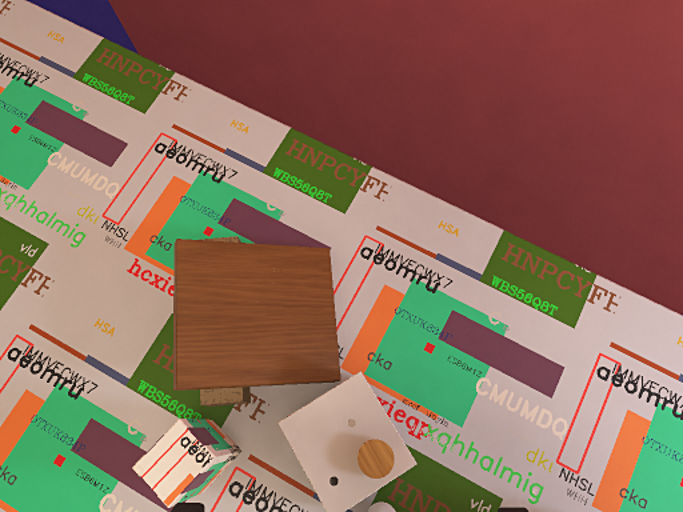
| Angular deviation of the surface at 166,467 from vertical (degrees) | 90° |
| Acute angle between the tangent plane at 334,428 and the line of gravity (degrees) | 90° |
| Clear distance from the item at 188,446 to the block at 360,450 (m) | 0.041 m |
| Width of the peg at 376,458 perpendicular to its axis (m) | 0.025 m |
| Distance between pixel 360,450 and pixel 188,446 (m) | 0.113 m |
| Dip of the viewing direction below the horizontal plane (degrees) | 73° |
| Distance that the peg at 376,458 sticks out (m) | 0.012 m |
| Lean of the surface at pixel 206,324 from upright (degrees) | 64° |
